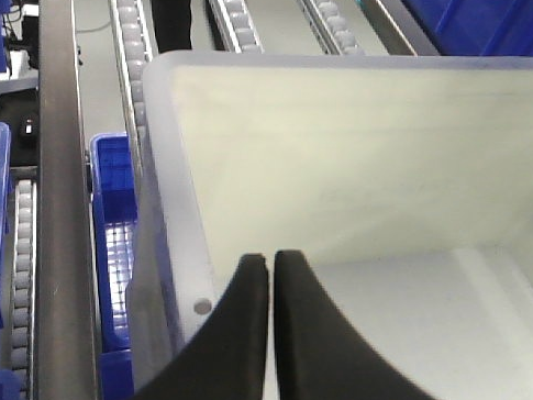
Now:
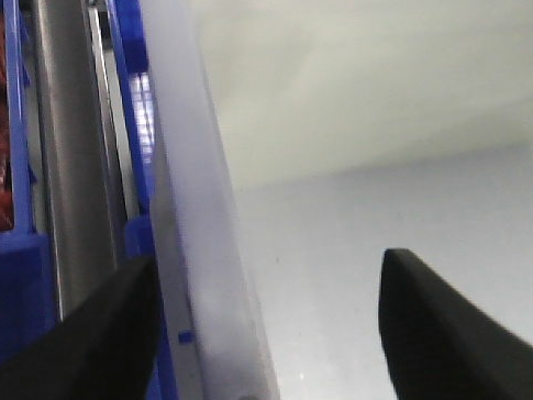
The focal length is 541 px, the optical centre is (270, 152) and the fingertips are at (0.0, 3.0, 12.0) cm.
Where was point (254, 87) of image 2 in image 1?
[217, 169]
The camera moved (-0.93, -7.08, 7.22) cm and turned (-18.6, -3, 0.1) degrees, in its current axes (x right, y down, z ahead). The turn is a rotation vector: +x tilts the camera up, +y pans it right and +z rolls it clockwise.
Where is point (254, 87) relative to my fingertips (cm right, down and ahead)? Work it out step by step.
Same point in image 1: (217, 169)
Lens distortion: small
With the camera's turn undone = (217, 169) rotated by (18.6, 3, -0.1) degrees = (244, -11)
Shift in y = -11 - 87 = -98 px
Pixels from centre = -11 - 152 = -163 px
Depth = (focal length * move down - pixels from centre * move ahead) / shift = (541 * (-7.08) - (-163) * 7.22) / (-98) = (-3830.28 - (-1176.86)) / (-98) = -2653.42 / (-98) = 27.1 cm
Right of the camera = (x - centre x) * depth / focal length = (254 - 270) * 27.1 / 541 = -0.8 cm
Down from the camera = (y - centre y) * depth / focal length = (87 - 152) * 27.1 / 541 = -3.3 cm
Offset = (right, down, depth) - fingertips = (-0.8, -3.3, 27.1) - (0.0, 3.0, 12.0) = (-0.8, -6.3, 15.1) cm
Is that point where the fingertips would close? no
